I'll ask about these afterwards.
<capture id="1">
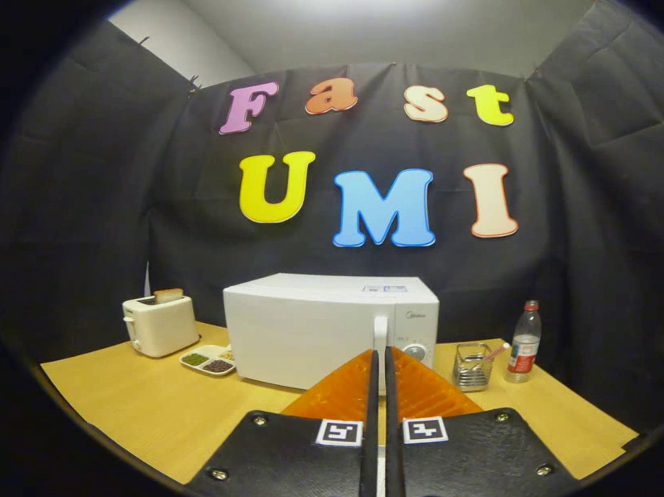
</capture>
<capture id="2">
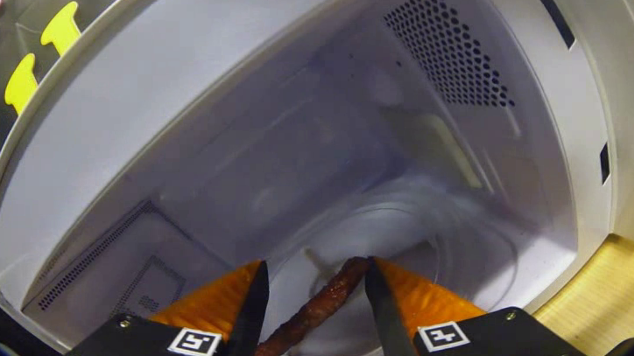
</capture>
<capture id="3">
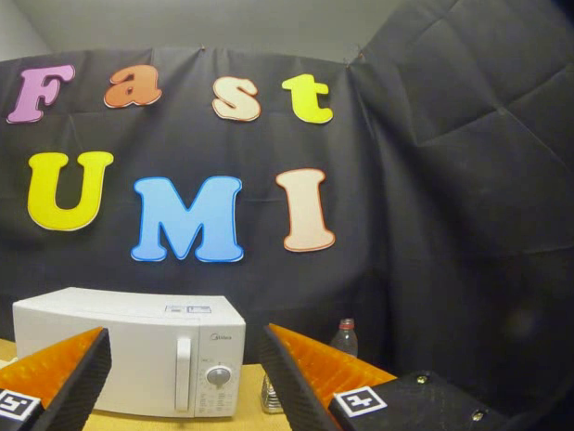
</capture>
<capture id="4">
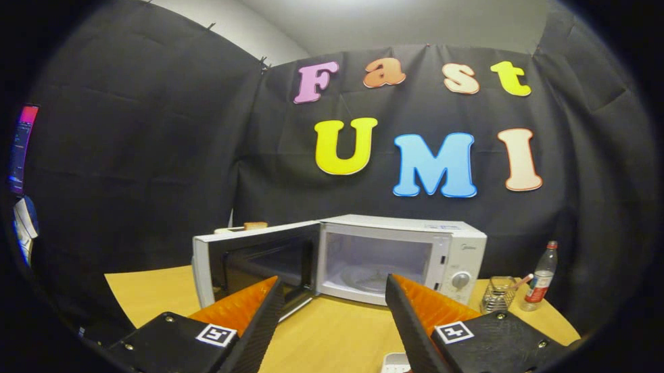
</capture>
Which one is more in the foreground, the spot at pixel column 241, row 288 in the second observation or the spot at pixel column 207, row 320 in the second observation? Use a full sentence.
Of the spot at pixel column 241, row 288 in the second observation and the spot at pixel column 207, row 320 in the second observation, the camera is closer to the spot at pixel column 207, row 320 in the second observation.
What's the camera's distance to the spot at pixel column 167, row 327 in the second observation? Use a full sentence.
The spot at pixel column 167, row 327 in the second observation appears at a camera distance of 67 millimeters.
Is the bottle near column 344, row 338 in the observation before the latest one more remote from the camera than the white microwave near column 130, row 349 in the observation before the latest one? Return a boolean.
true
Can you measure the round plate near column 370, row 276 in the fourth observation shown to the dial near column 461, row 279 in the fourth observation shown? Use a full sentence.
A straight line from the round plate near column 370, row 276 in the fourth observation shown to the dial near column 461, row 279 in the fourth observation shown would be 299 millimeters long.
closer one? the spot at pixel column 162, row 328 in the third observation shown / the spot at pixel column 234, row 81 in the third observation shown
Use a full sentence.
When the spot at pixel column 162, row 328 in the third observation shown and the spot at pixel column 234, row 81 in the third observation shown are compared by distance to the camera, the closer is the spot at pixel column 162, row 328 in the third observation shown.
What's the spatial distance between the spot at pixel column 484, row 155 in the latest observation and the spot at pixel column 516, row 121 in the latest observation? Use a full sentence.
Taking depth into account, the spot at pixel column 484, row 155 in the latest observation and the spot at pixel column 516, row 121 in the latest observation are 265 millimeters apart.
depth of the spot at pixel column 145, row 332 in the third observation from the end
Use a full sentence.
The z-distance from the camera to the spot at pixel column 145, row 332 in the third observation from the end is 61 millimeters.
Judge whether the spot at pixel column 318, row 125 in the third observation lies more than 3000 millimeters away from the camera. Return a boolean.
false
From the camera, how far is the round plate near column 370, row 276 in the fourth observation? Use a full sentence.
Looking through the camera, the round plate near column 370, row 276 in the fourth observation is about 599 millimeters away.
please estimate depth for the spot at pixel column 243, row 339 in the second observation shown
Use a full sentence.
Along the camera's viewing axis, the spot at pixel column 243, row 339 in the second observation shown is 76 millimeters out.
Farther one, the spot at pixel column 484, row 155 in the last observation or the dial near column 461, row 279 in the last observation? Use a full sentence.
Of the spot at pixel column 484, row 155 in the last observation and the dial near column 461, row 279 in the last observation, the one farther from the camera is the spot at pixel column 484, row 155 in the last observation.
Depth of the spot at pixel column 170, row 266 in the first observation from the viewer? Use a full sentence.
Measured from the camera, the spot at pixel column 170, row 266 in the first observation is 977 millimeters away.
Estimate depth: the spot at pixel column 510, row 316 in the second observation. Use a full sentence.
The spot at pixel column 510, row 316 in the second observation lies at roughly 64 millimeters from the camera.
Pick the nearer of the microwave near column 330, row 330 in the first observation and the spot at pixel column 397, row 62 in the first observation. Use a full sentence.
In the comparison between the microwave near column 330, row 330 in the first observation and the spot at pixel column 397, row 62 in the first observation, the closer to the camera is the microwave near column 330, row 330 in the first observation.
